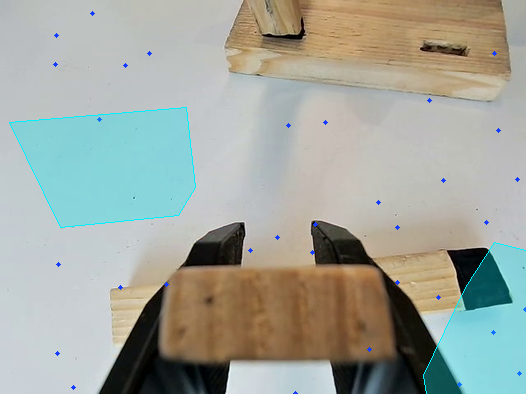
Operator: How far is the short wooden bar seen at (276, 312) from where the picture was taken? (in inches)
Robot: 2.1
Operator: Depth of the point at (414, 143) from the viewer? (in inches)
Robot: 7.5
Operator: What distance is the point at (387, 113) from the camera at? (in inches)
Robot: 8.0
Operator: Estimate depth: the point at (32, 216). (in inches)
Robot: 8.3
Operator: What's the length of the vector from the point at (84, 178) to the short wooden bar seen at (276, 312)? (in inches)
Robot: 9.4
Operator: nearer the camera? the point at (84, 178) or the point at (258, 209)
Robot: point at (258, 209)
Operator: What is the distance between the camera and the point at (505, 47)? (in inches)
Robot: 7.2
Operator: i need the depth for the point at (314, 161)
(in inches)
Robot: 7.7
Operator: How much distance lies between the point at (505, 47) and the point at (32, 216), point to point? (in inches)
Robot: 15.9
